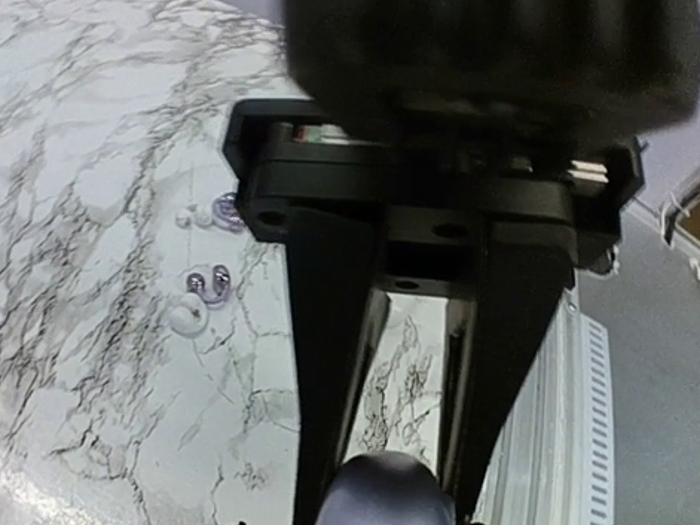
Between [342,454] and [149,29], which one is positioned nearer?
[342,454]

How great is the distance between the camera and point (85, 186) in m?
0.343

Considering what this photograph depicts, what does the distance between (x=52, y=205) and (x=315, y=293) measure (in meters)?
0.305

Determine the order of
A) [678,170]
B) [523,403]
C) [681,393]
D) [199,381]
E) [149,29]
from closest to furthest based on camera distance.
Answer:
1. [199,381]
2. [523,403]
3. [681,393]
4. [149,29]
5. [678,170]

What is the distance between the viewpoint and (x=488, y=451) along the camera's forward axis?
0.099 m

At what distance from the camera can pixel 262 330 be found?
1.052ft

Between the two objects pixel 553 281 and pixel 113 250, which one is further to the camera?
pixel 113 250

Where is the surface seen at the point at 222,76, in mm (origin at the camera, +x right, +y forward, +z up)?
(-134, 496, 197)

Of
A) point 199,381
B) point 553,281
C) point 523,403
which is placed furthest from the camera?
point 523,403

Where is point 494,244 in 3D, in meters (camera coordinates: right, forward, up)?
(0.029, 0.100, 0.004)

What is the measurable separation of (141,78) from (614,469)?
56.5 centimetres

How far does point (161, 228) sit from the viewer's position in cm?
34.5

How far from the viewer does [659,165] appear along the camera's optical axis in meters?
0.648

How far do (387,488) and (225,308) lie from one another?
251mm

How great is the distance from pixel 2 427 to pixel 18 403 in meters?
0.017

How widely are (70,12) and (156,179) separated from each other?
0.328 metres

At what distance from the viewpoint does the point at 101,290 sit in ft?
0.971

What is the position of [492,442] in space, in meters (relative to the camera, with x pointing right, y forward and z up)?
(0.031, 0.099, -0.038)

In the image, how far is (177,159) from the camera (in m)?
0.394

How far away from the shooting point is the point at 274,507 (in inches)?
9.87

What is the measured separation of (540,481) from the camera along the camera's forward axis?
32.0 centimetres

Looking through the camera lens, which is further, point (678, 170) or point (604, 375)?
point (678, 170)

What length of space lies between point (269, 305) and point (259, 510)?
0.453 feet
